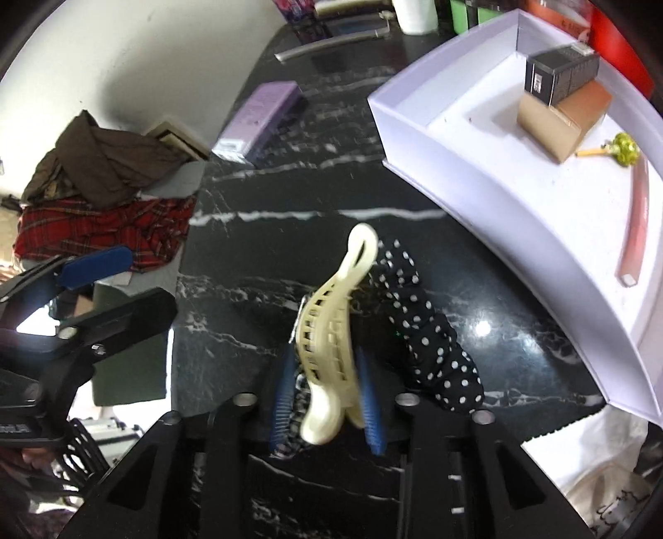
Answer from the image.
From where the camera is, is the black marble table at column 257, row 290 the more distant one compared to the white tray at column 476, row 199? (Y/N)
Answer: Y
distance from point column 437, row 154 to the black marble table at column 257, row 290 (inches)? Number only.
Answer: 5.3
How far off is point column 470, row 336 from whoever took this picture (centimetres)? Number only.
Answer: 11.6
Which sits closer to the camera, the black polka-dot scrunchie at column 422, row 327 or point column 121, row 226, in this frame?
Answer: black polka-dot scrunchie at column 422, row 327
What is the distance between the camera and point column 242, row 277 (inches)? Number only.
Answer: 6.9
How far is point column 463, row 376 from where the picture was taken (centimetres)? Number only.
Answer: 9.7
